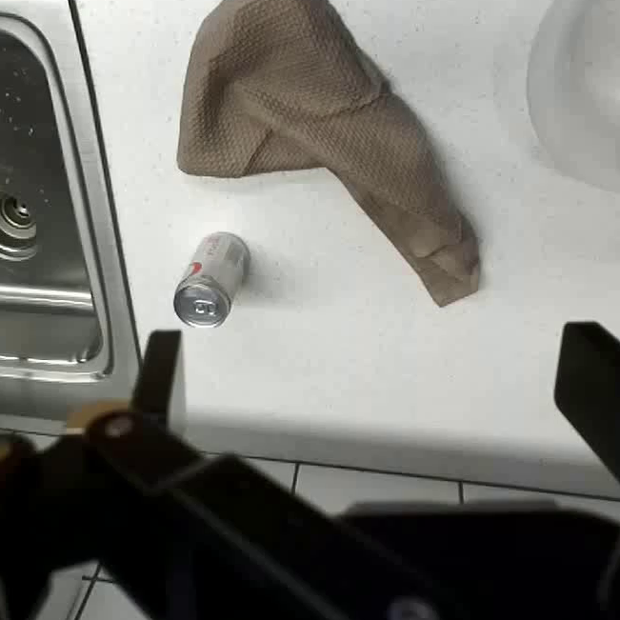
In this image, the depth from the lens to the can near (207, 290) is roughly 676 mm.
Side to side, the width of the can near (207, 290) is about 55 mm.
